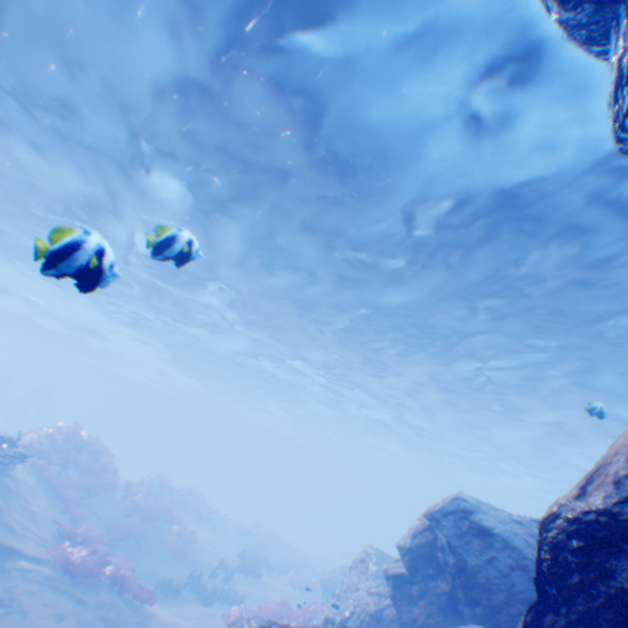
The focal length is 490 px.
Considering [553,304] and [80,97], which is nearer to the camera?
[80,97]

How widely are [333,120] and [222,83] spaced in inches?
106

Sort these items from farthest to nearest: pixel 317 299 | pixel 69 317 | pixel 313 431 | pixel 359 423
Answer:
pixel 313 431, pixel 359 423, pixel 69 317, pixel 317 299

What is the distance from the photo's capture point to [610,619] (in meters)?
3.56

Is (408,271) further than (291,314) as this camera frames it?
No

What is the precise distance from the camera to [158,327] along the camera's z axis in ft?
116

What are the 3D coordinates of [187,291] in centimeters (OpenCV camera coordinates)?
(-667, -98, 2651)

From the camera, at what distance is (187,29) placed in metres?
11.2

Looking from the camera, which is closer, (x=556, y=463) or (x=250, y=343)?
(x=250, y=343)

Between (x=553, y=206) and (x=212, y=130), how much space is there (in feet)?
29.6

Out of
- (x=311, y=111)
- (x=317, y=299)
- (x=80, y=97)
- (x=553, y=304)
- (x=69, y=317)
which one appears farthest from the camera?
(x=69, y=317)

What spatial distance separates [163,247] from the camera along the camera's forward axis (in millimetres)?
5715

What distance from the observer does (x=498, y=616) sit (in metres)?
7.46

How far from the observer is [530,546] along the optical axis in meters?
7.78

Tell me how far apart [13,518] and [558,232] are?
55.8 feet

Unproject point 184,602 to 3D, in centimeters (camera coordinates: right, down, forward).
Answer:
(-522, 1172, 1856)

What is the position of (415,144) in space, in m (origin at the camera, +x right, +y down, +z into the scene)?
(2.40, -3.85, 12.01)

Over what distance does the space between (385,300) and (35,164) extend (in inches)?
546

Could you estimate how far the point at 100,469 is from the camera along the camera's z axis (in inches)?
912

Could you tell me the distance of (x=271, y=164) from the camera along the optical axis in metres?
14.4

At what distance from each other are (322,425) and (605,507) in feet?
172

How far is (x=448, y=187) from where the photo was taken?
12969 mm

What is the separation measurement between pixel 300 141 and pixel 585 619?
39.1 ft
